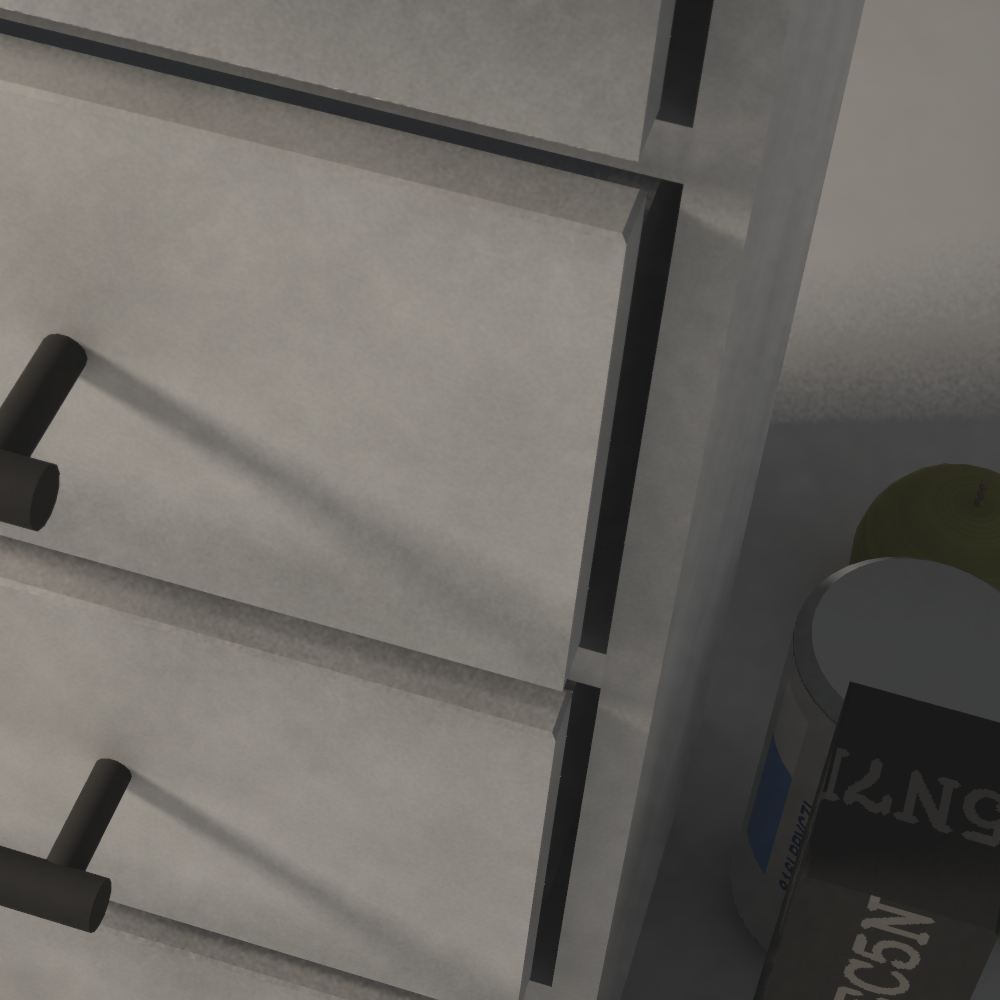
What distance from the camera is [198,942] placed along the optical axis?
506 mm

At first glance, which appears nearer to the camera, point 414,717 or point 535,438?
point 535,438

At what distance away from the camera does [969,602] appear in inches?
22.93

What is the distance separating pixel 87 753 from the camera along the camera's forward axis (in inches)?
17.85

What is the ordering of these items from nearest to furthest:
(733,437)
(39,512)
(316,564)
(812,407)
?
1. (39,512)
2. (316,564)
3. (733,437)
4. (812,407)

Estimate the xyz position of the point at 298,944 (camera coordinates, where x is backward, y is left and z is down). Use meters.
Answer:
(-0.485, 0.044, 0.097)

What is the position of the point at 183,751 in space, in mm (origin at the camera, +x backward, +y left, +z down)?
(-442, 63, 50)

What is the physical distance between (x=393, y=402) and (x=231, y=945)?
200mm

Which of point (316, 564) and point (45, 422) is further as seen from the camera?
point (316, 564)

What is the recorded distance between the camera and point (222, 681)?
42.0cm

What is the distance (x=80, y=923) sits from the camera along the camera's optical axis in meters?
0.430

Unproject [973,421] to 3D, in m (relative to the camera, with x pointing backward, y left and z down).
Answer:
(-0.797, -0.169, -0.028)

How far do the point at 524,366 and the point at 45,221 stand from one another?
77 mm

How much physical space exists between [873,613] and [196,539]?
24.1 centimetres

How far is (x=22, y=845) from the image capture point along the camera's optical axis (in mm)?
489

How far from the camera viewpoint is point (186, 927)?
508 millimetres

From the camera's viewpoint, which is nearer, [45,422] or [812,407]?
[45,422]

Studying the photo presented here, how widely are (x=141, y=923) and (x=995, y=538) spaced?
0.990 ft

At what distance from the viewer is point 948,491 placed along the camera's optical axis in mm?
691

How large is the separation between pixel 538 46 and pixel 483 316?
5.1 centimetres

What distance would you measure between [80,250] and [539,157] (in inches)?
6.35

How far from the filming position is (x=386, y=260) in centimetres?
32.8

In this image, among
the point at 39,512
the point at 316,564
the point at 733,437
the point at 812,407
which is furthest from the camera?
the point at 812,407
